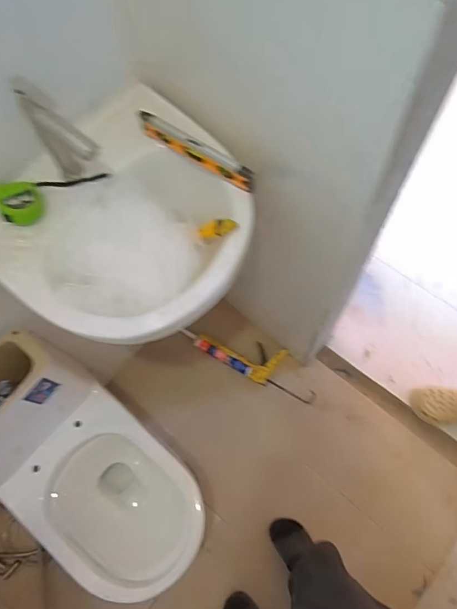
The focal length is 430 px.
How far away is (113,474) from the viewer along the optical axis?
3.894 ft

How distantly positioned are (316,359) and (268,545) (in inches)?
23.65

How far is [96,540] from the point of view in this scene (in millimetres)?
950

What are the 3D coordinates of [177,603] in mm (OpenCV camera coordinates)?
(-146, 867, 1142)

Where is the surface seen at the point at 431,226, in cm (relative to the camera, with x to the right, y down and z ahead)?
(74.4, -27.5, 156.9)

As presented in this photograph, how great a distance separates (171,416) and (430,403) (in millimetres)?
817

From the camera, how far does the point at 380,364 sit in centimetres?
137.3

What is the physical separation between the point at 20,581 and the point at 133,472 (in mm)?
485

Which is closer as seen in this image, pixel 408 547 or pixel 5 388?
pixel 5 388

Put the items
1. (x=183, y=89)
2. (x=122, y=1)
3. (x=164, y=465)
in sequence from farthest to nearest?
(x=164, y=465) → (x=183, y=89) → (x=122, y=1)

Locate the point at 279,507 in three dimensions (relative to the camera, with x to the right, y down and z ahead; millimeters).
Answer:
(159, 626, 1235)

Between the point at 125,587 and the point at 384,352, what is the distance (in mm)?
1011

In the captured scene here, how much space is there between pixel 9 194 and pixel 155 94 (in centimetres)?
28.2

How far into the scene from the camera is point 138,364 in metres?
1.39

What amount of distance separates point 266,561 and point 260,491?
200 mm

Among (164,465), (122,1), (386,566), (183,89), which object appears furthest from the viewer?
(386,566)

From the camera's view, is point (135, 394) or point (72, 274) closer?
point (72, 274)

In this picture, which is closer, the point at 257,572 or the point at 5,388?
the point at 5,388

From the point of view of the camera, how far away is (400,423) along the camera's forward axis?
1308 millimetres

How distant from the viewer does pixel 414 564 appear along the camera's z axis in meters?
1.16

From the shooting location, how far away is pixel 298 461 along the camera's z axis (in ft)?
4.15

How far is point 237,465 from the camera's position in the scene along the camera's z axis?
1263 millimetres

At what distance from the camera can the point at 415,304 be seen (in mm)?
1414
